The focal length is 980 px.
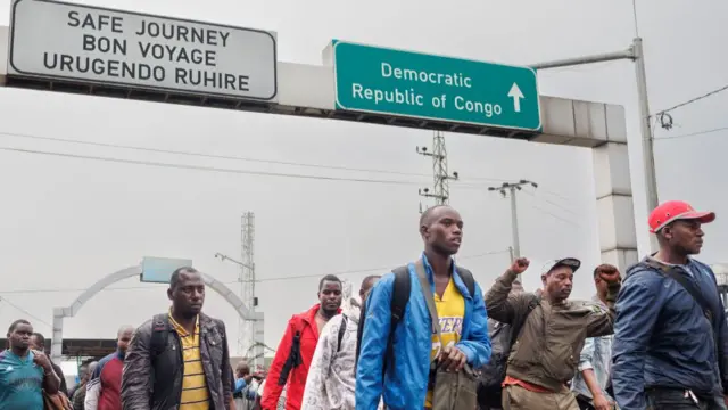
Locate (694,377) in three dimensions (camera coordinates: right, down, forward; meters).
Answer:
(1.85, 0.96, 5.50)

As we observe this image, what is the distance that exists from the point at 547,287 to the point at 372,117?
17.7ft

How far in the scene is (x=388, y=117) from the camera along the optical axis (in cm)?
1235

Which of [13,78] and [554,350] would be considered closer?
[554,350]

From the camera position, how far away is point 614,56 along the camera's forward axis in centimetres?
1451

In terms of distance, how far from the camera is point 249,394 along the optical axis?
59.8 feet

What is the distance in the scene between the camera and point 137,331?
6.67 m

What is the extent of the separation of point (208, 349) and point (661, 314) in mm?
3054

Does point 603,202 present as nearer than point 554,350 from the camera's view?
No

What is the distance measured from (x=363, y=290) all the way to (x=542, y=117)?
5.92 metres

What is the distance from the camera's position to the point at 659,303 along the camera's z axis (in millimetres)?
5566

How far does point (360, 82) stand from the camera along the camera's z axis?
12172mm

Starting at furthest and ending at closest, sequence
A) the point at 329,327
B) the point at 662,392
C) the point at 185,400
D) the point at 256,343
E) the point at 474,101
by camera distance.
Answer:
1. the point at 256,343
2. the point at 474,101
3. the point at 329,327
4. the point at 185,400
5. the point at 662,392

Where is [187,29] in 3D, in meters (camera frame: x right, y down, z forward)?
(-2.04, -2.03, 11.34)

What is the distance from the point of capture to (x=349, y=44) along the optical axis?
12148 mm

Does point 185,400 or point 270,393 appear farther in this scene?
point 270,393

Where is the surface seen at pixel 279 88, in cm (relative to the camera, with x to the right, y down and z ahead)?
(-102, -141, 1184)

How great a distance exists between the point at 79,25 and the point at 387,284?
6.77 metres

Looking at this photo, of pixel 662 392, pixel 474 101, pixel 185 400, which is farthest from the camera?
pixel 474 101

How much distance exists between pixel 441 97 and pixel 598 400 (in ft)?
17.3

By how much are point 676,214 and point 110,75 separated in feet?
23.2

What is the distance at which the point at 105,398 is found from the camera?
9.57m

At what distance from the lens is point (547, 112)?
13570 mm
